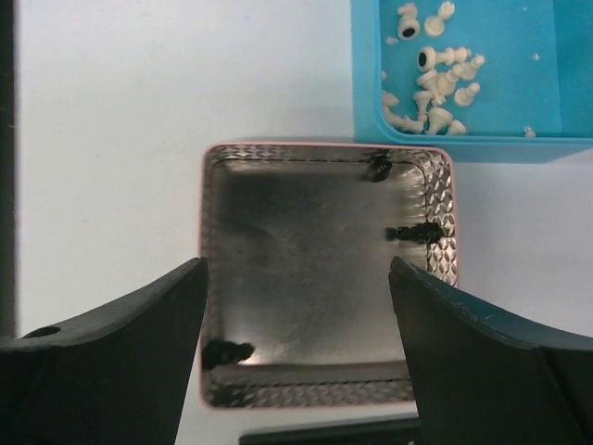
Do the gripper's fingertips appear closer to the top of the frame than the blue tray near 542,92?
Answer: nope
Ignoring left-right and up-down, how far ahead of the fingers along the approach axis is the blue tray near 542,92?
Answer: approx. 20.1cm
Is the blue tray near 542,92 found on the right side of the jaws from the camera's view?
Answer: yep
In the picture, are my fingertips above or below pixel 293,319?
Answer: above
